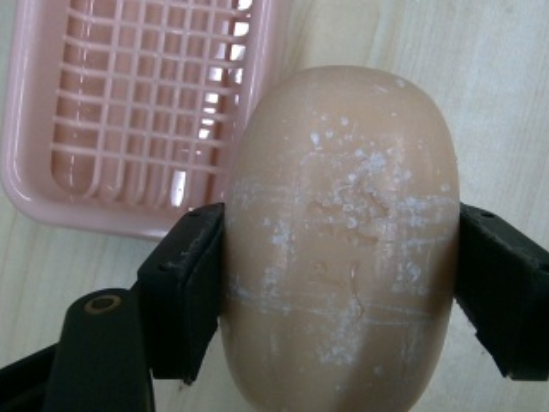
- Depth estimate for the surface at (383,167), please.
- Approximately 0.074m
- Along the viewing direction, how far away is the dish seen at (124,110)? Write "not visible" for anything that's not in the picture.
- Approximately 0.145m
